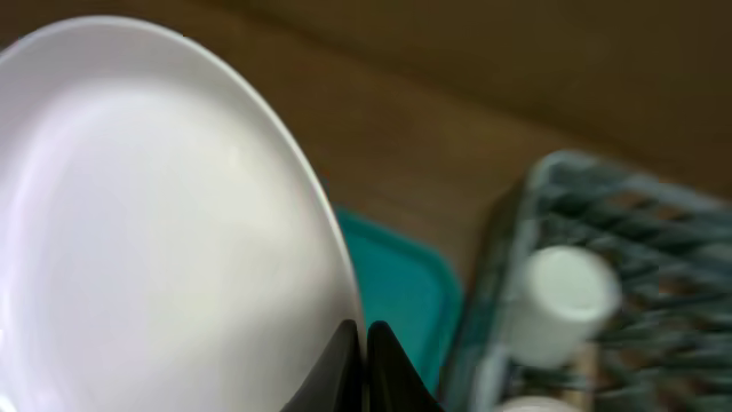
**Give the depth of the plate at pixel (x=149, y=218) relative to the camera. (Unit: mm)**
about 109 millimetres

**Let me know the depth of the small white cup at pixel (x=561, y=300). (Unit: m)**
about 0.231 metres

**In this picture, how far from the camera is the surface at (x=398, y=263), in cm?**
about 34.0 centimetres

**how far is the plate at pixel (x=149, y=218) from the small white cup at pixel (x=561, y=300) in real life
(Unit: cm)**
about 23.0 centimetres

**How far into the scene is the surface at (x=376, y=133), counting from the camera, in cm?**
about 39.9 centimetres

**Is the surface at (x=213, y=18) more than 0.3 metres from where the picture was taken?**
yes

